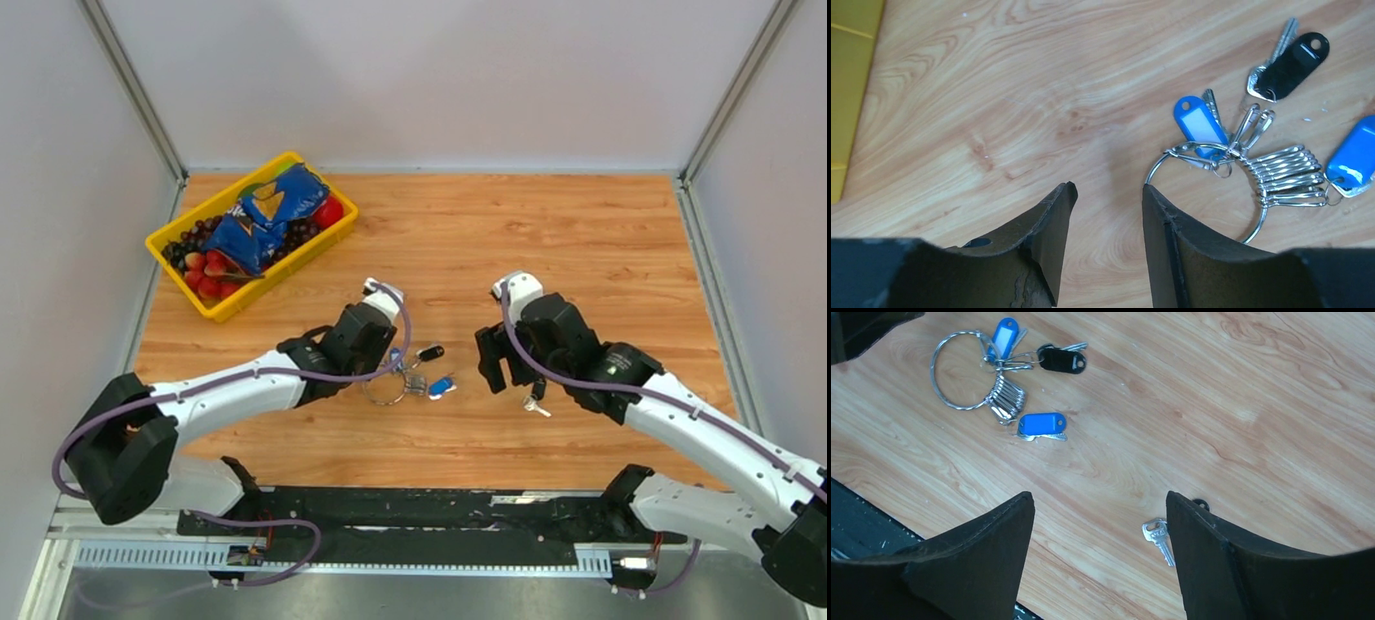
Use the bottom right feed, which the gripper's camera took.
The camera sees the surface at (x=1112, y=586) at a depth of 11.4 inches.
A string stretched from the tabletop @ (x=1216, y=408) to the surface at (x=1297, y=485) would measure 4.3 inches.
The surface at (x=912, y=534) and the surface at (x=1236, y=329) are 15.9 inches apart.
Relative to the camera, the tabletop @ (x=1216, y=408) sits at a depth of 10.7 inches.
The distance between the lens and the surface at (x=1236, y=329) is 10.5 inches.
Relative to the camera, the surface at (x=1024, y=522) sits at a depth of 5.1 inches.
